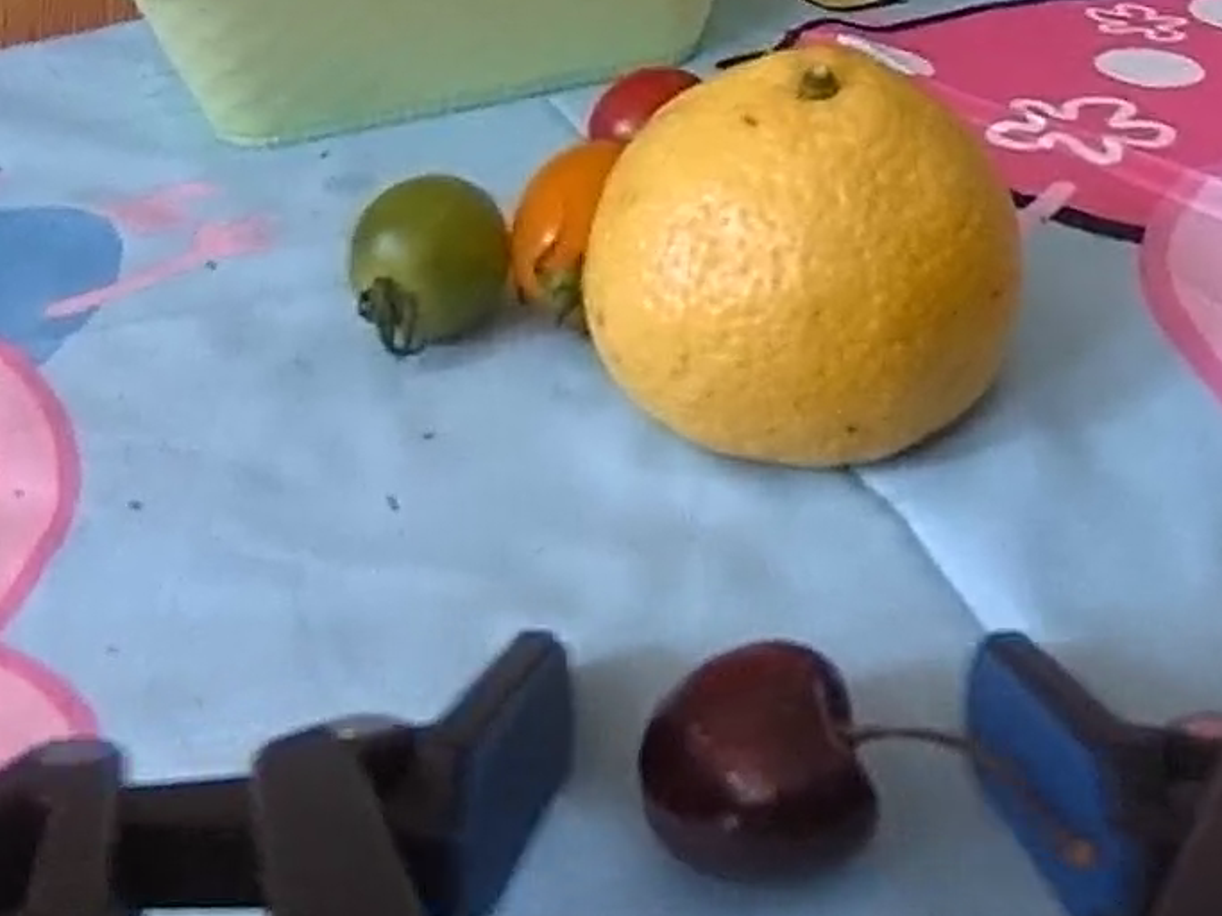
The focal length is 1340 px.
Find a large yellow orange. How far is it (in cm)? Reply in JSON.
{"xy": [804, 265], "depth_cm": 17.9}
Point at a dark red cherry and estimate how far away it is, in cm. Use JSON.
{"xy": [755, 755], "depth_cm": 13.8}
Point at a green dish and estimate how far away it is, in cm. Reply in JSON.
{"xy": [435, 18], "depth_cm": 30.5}
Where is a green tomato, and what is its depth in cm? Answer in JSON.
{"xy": [430, 237], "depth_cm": 22.5}
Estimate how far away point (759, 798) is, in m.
0.14
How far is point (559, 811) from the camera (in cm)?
15.2
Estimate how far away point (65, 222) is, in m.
0.28
